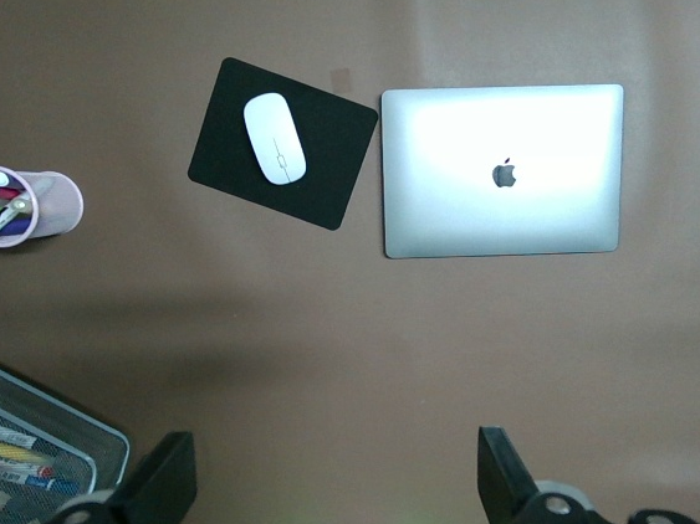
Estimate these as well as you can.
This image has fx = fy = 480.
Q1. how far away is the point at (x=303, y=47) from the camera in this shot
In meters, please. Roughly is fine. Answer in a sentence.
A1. From where the picture was taken, the point at (x=303, y=47) is about 0.60 m away.

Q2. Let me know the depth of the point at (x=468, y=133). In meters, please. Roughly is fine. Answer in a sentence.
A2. Along the camera's viewing axis, the point at (x=468, y=133) is 0.60 m out.

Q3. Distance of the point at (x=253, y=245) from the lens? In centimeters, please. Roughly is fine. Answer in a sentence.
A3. The point at (x=253, y=245) sits 64 cm from the camera.

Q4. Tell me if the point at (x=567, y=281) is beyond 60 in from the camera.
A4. nope

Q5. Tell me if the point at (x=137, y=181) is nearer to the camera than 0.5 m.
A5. nope

